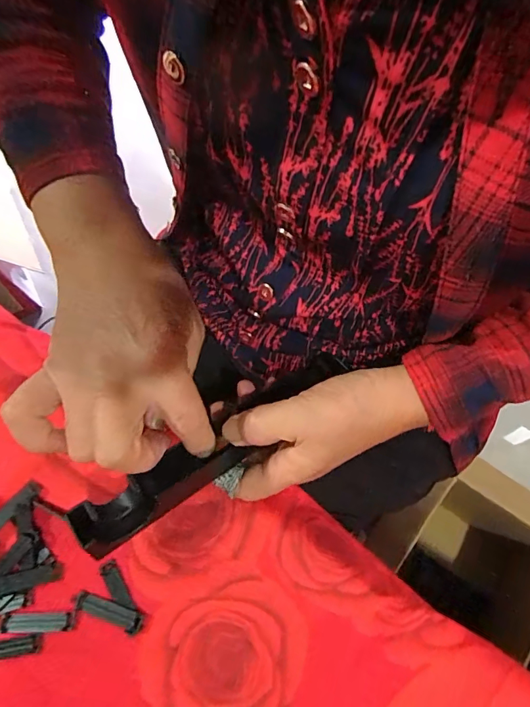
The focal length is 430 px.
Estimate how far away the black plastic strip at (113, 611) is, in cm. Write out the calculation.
Endpoints: (77, 596), (142, 626)
Physical size: about 4.4 cm
Size in pixels = sqrt((142 - 77)^2 + (626 - 596)^2) = 72 px
Distance = focal length * physical size / size in pixels = 430 * 4.4 / 72 = 26.3 cm
